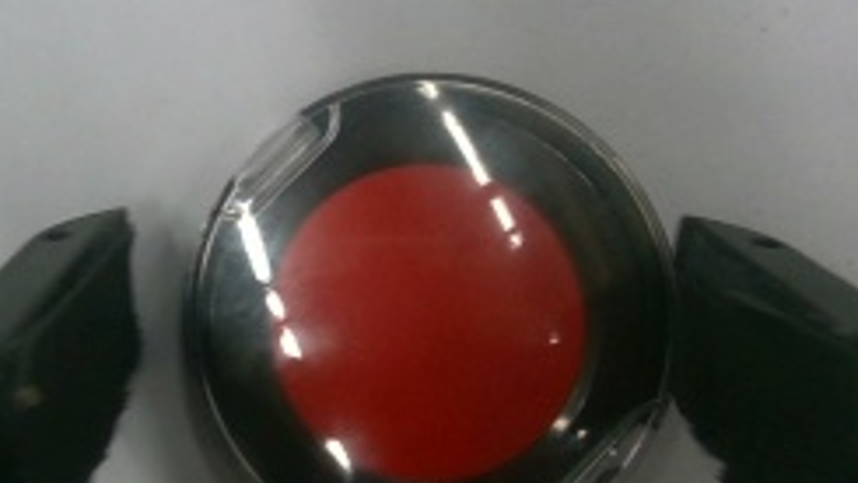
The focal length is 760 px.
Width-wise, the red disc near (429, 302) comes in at 0.039 m.
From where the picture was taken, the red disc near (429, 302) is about 0.097 m away.
